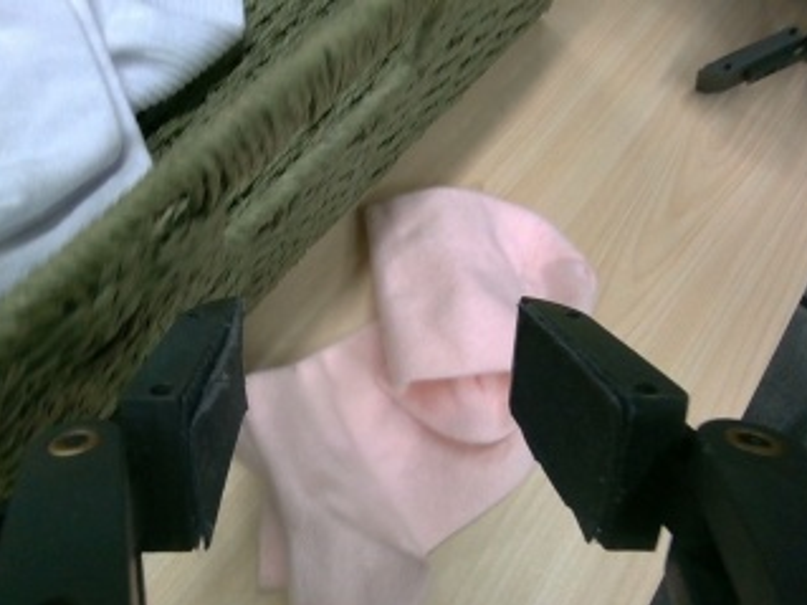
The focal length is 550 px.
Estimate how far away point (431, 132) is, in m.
0.248
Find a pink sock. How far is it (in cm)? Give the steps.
Position in the image: (383, 441)
Endpoints: (329, 349), (515, 484)
Apparent span = sqrt((515 - 329)^2 + (484 - 349)^2) = 230 px
Physical span ≈ 8.4 cm
Distance from the camera = focal length * physical span / apparent span = 550 * 8.4 / 230 = 20.1 cm
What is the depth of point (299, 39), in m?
0.245
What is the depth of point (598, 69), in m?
0.279
